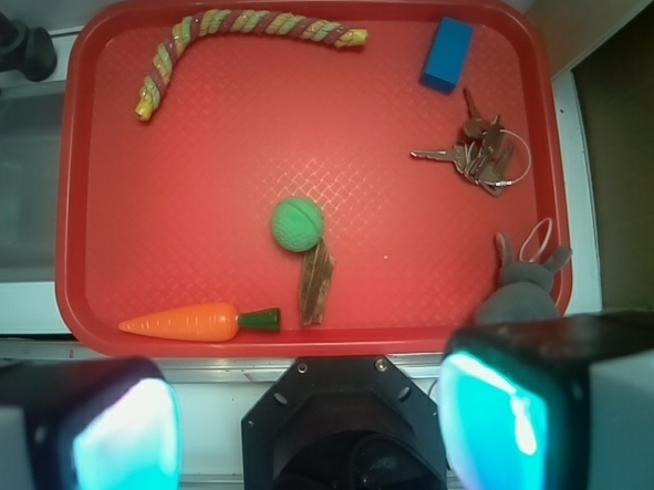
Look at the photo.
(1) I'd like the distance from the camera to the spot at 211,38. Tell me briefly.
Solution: Seen from the camera, the spot at 211,38 lies at a depth of 30.8 centimetres.
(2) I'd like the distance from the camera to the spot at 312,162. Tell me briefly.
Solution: Seen from the camera, the spot at 312,162 lies at a depth of 30.3 centimetres.
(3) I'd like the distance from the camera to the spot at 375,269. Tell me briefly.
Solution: Seen from the camera, the spot at 375,269 lies at a depth of 29.7 centimetres.
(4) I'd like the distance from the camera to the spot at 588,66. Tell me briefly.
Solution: Seen from the camera, the spot at 588,66 lies at a depth of 31.3 centimetres.
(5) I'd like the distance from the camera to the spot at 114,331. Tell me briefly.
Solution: Seen from the camera, the spot at 114,331 lies at a depth of 27.6 centimetres.
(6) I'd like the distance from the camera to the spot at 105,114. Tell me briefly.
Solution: Seen from the camera, the spot at 105,114 lies at a depth of 29.6 centimetres.
